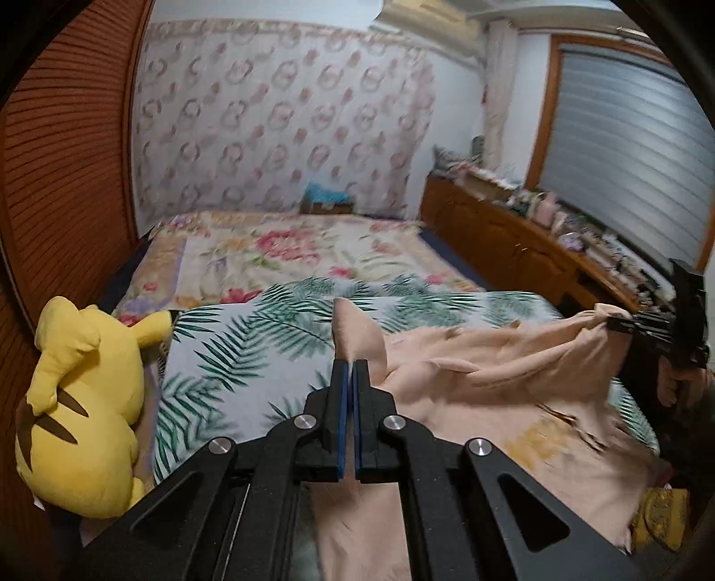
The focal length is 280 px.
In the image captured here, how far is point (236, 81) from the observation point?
4.348 ft

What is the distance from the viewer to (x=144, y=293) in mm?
615

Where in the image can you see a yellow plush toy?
(81,402)

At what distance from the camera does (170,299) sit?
2.153ft

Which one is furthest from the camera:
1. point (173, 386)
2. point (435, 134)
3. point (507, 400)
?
point (435, 134)

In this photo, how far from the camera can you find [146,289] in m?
0.636

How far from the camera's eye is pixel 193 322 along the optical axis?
0.983 feet

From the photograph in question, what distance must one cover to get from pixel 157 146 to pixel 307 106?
112.6 cm

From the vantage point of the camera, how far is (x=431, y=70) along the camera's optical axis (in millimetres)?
1634

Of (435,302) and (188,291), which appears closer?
(435,302)

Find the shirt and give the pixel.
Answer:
[469, 393]

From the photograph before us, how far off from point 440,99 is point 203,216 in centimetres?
212.4

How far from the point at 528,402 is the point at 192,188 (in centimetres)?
217.6

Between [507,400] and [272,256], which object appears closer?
[507,400]

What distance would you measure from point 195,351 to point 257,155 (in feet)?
6.210

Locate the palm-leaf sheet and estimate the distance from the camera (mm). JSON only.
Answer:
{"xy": [250, 344], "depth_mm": 290}

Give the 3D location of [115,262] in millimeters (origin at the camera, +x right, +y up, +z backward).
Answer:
(-872, 148, -735)

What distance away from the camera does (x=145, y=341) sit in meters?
0.448

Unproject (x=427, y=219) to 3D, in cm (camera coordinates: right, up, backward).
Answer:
(67.4, 73.6, -232.2)

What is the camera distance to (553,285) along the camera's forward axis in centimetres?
125.5
